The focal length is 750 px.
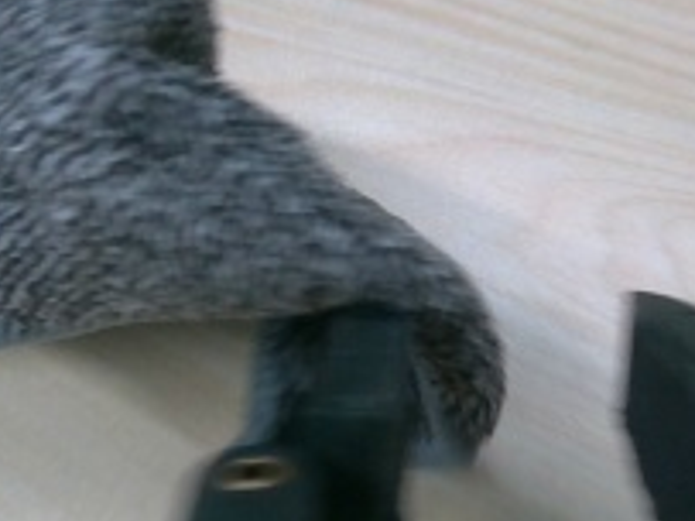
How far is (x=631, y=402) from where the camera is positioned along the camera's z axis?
8.8cm

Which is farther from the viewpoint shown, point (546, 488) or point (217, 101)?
point (546, 488)

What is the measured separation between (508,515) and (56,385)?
0.10 metres

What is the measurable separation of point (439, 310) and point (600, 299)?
2.61 inches

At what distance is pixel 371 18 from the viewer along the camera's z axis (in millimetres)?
202

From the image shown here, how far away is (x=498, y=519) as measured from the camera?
0.13 metres

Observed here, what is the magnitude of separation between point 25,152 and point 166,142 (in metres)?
0.02

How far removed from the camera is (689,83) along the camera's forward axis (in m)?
0.17

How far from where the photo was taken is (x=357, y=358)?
0.09 m

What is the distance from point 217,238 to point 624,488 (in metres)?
0.09

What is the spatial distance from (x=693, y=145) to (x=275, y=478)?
135 millimetres

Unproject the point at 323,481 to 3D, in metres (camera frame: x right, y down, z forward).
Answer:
(-0.002, 0.021, 0.072)

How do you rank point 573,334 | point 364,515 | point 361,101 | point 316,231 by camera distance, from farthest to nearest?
point 361,101 → point 573,334 → point 316,231 → point 364,515

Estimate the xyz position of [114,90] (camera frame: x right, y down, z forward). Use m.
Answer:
(-0.031, -0.023, 0.108)

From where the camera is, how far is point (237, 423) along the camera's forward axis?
14.9cm

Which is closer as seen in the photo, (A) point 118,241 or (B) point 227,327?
(A) point 118,241

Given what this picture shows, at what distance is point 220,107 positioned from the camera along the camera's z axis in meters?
0.11

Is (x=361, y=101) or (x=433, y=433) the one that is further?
(x=361, y=101)

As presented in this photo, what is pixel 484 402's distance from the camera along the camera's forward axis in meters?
0.11

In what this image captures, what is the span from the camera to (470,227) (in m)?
0.16

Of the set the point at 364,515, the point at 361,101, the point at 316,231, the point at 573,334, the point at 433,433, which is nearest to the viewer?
the point at 364,515

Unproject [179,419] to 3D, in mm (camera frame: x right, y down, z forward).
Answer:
(-33, 32, 153)

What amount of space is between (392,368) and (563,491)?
2.64 inches
